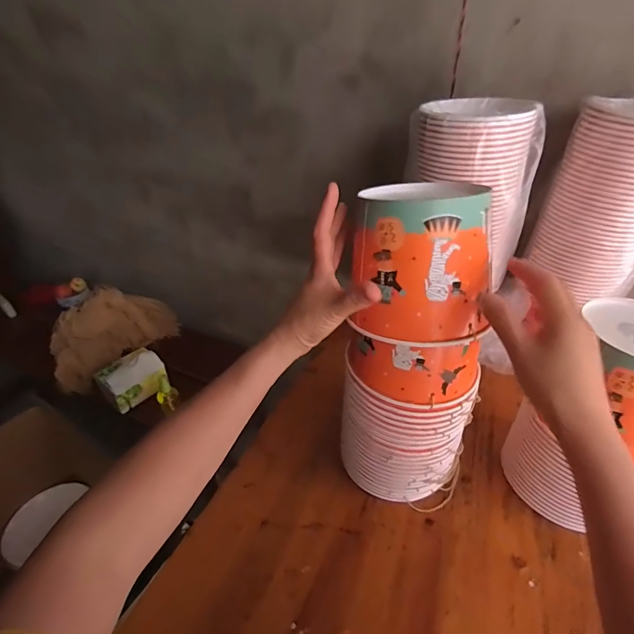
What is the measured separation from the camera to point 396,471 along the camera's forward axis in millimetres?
485

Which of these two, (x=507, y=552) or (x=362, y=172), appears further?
(x=362, y=172)

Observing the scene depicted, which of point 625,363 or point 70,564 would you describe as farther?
point 625,363

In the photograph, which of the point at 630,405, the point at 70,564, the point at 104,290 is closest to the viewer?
the point at 70,564

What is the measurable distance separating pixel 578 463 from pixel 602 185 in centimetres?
48.1

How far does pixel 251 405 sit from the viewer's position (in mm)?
358

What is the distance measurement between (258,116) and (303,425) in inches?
26.61

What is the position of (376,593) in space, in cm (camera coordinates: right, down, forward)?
(6.8, 31.8, 44.2)

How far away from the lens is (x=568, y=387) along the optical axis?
0.911 ft

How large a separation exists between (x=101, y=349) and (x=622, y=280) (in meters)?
1.137

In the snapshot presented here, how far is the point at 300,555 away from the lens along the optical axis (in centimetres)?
48.1

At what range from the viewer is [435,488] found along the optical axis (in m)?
0.529

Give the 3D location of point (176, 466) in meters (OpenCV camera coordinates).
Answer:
(-0.115, 0.123, 0.316)

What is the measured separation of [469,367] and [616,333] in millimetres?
162

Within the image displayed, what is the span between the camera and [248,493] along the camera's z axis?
540 millimetres

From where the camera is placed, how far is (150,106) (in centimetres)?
152.4

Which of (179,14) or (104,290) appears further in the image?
(104,290)

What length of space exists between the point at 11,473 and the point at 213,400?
62.3 cm

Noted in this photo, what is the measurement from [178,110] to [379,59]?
1.673 ft

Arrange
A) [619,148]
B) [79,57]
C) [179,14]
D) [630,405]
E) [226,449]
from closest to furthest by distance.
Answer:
1. [226,449]
2. [630,405]
3. [619,148]
4. [179,14]
5. [79,57]

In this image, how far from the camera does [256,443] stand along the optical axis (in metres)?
0.612

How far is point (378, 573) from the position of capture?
0.457 metres

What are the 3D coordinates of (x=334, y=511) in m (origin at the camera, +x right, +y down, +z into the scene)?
(0.024, 0.266, 0.526)
